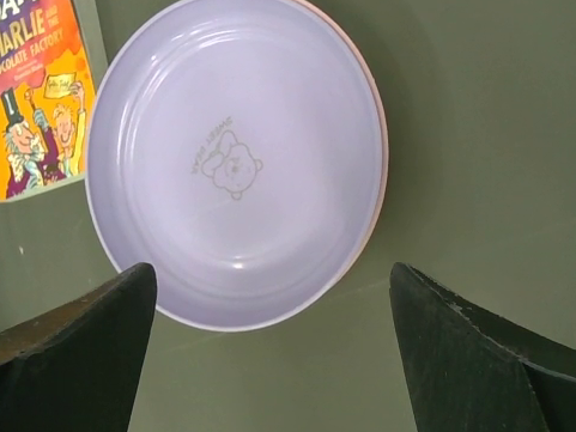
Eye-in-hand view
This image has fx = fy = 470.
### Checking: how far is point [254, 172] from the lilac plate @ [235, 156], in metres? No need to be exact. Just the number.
0.02

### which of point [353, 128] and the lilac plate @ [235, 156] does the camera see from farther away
lilac plate @ [235, 156]

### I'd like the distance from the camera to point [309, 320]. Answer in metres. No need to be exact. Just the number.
0.31

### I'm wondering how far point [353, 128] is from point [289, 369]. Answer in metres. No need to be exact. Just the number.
0.16

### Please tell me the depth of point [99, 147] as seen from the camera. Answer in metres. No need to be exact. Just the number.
0.31

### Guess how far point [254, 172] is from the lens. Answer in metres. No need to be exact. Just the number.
0.30

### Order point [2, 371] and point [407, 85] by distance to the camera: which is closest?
point [2, 371]

